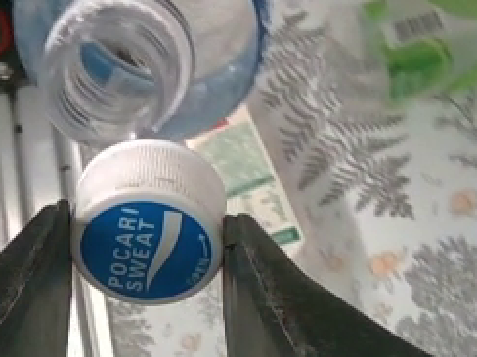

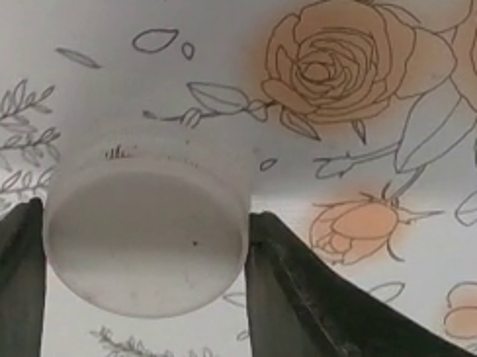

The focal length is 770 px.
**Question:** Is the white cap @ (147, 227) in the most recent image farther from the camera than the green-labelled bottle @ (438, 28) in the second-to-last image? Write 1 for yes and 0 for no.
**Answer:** 0

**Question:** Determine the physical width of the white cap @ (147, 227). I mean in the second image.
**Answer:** 3.7 cm

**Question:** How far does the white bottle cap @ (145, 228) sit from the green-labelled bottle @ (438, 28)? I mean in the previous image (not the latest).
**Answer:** 33.4 cm

